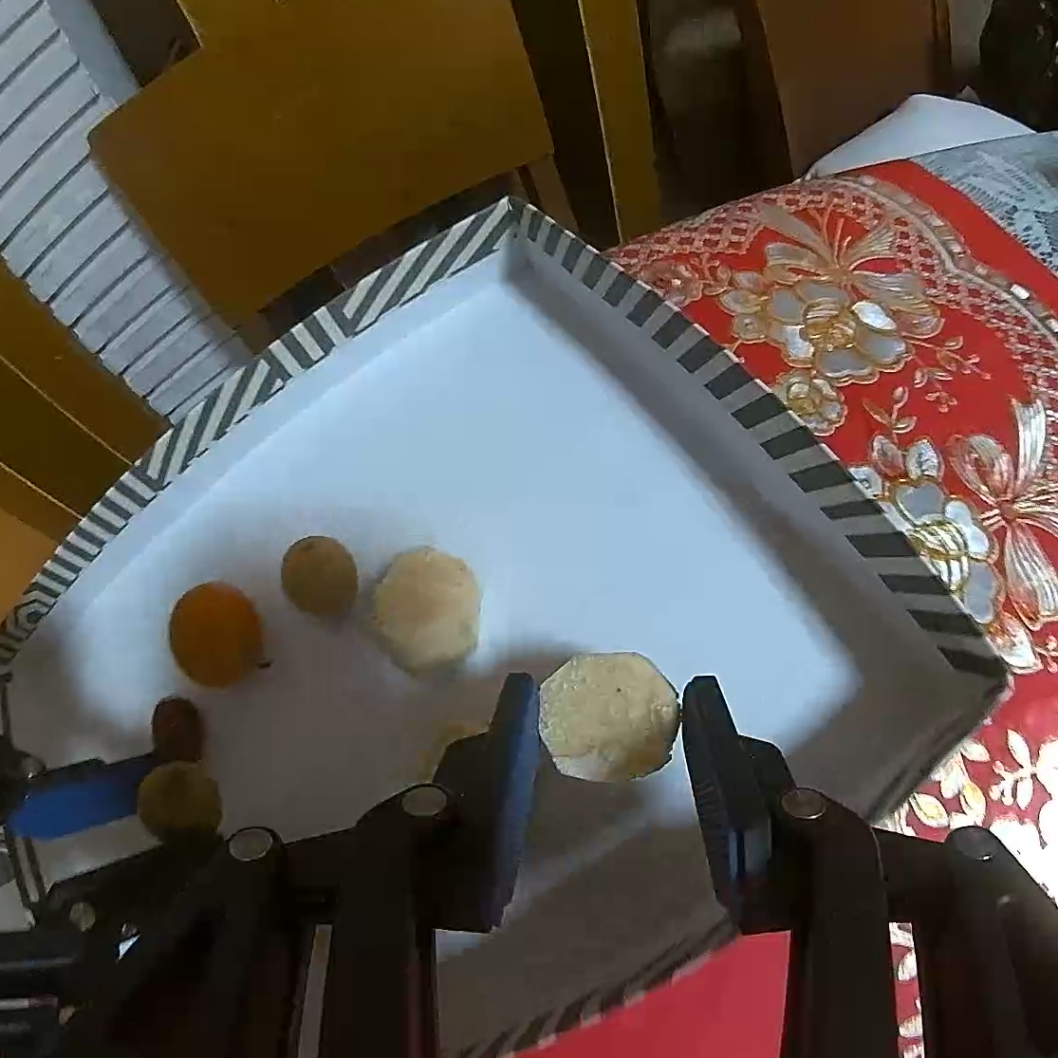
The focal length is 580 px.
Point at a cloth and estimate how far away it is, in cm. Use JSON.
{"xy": [992, 444], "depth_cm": 16.7}
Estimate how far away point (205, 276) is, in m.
0.407
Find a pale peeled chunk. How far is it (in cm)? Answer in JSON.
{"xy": [606, 709], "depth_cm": 11.9}
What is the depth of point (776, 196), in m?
0.230
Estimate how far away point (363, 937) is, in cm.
5.1
